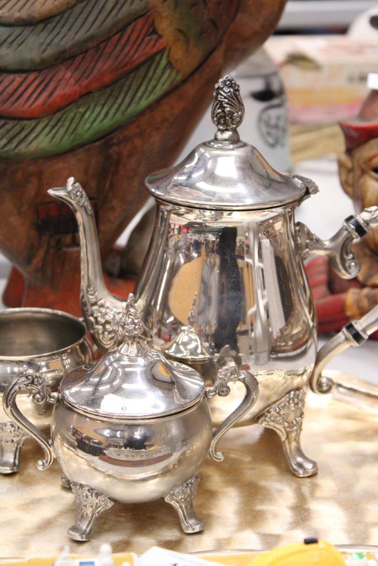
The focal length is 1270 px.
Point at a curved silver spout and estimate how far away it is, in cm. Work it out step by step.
Position in the image: (91, 272)
Opposite edges: (70, 177), (110, 348)
Size in the image = √((110 − 70)² + (348 − 177)²) = 176 px
Physical size ≈ 12.4 cm
Distance = focal length × physical size ÷ size in the image = 1270 × 12.4 ÷ 176 = 89.5 cm
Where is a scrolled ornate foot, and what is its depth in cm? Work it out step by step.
Position in the image: (290, 430)
Opposite edges: (282, 397), (302, 476)
Size in the image = √((302 − 282)² + (476 − 397)²) = 81 px
Physical size ≈ 5.7 cm
Distance = focal length × physical size ÷ size in the image = 1270 × 5.7 ÷ 81 = 89.4 cm
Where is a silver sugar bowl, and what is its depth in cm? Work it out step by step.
Position in the image: (130, 426)
Opposite edges: (27, 433), (250, 408)
Size in the image = √((250 − 27)² + (433 − 408)²) = 224 px
Physical size ≈ 13.9 cm
Distance = focal length × physical size ÷ size in the image = 1270 × 13.9 ÷ 224 = 78.8 cm
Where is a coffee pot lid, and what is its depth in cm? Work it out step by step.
Position in the image: (226, 167)
Opposite edges: (149, 175), (312, 183)
Size in the image = √((312 − 149)² + (183 − 175)²) = 163 px
Physical size ≈ 10.9 cm
Distance = focal length × physical size ÷ size in the image = 1270 × 10.9 ÷ 163 = 84.9 cm
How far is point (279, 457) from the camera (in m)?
0.909
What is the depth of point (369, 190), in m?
1.101
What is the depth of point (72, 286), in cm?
108.9
